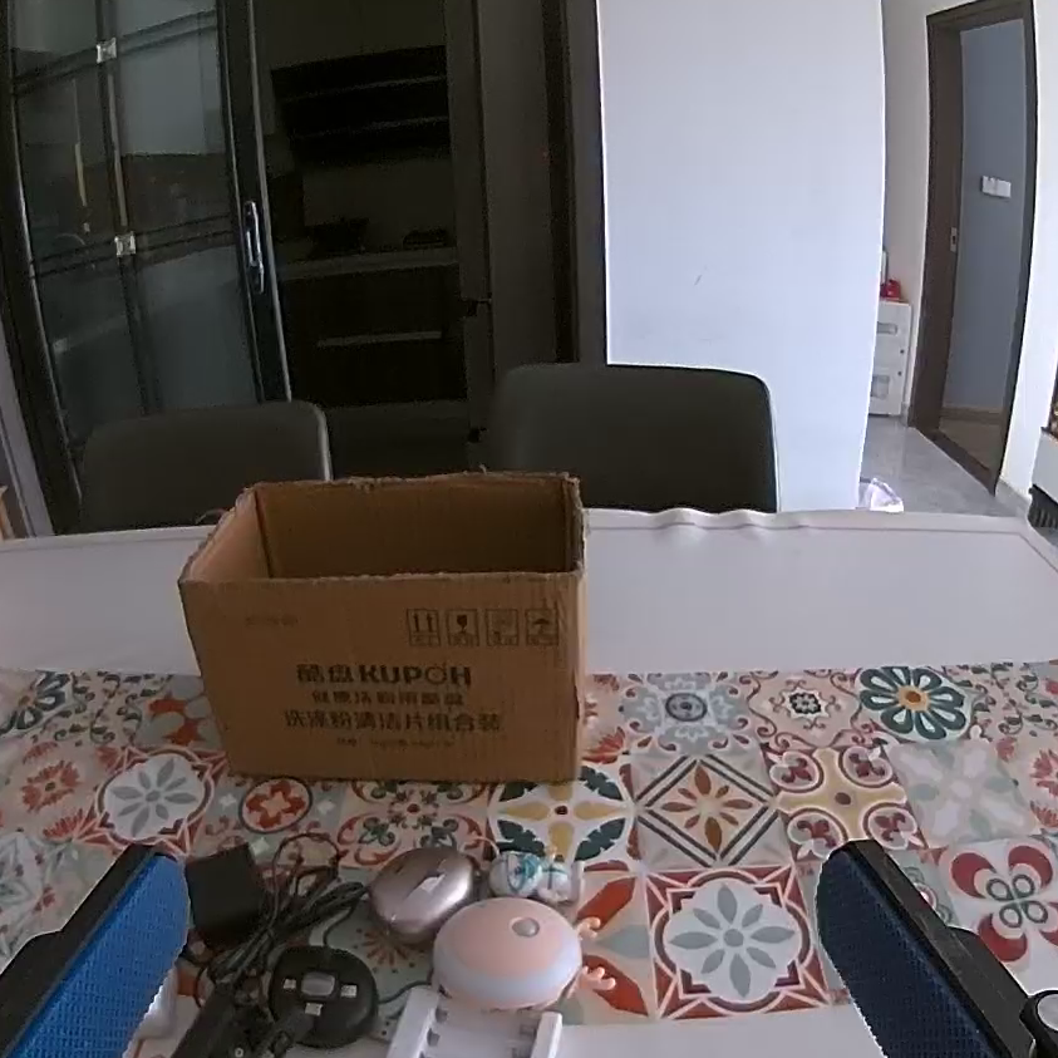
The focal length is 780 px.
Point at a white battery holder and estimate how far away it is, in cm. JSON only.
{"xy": [478, 1046], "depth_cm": 32.8}
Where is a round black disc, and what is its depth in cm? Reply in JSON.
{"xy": [321, 989], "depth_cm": 33.3}
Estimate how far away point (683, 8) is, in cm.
111.0
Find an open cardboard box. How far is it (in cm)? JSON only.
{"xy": [390, 669], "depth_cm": 43.0}
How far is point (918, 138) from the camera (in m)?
2.670
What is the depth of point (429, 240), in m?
3.169
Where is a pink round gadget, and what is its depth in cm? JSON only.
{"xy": [507, 958], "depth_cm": 33.7}
